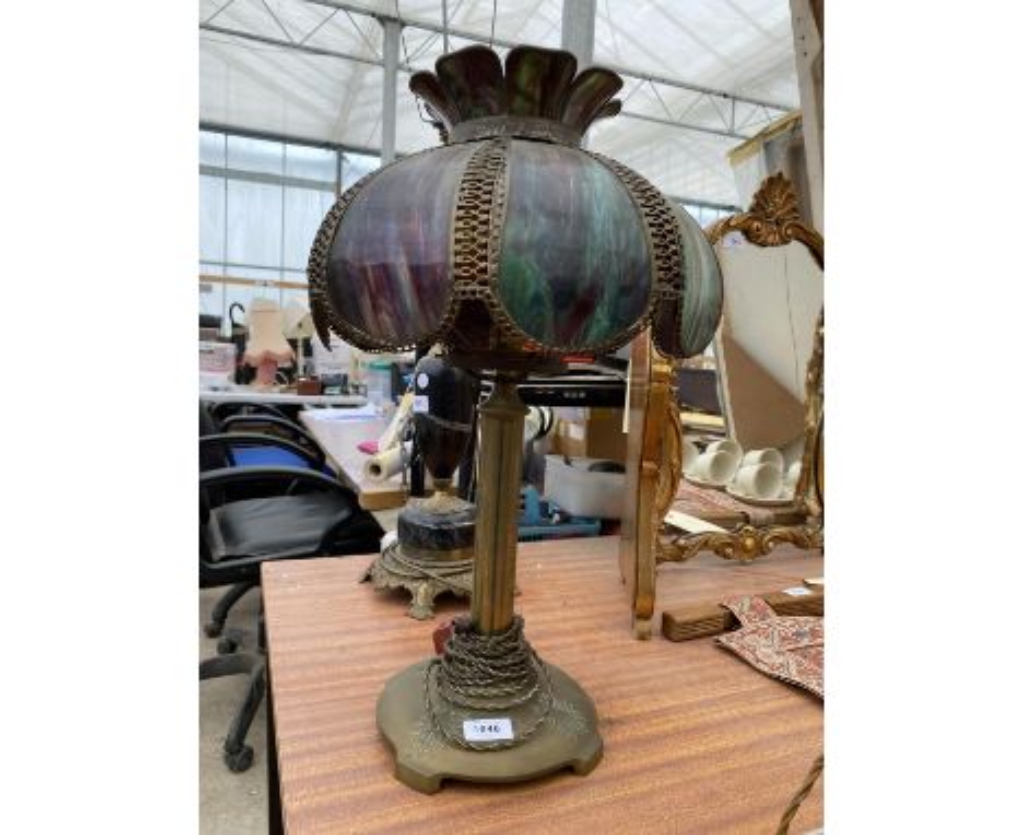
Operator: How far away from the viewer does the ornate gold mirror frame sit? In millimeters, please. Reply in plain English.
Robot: Somewhere near 1084 millimeters.
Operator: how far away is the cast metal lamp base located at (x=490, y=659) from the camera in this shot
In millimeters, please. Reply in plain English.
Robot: 853 millimeters from the camera.
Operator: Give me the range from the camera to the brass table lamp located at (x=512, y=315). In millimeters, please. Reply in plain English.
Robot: Somewhere near 687 millimeters.
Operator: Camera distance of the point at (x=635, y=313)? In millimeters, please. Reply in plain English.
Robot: It's about 714 millimeters away.
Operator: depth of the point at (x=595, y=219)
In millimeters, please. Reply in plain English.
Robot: Its depth is about 703 millimeters.
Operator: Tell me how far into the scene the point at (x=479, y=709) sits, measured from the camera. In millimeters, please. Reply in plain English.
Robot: 841 millimeters or so.
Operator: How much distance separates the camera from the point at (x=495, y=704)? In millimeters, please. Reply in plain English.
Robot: I'd say 842 millimeters.
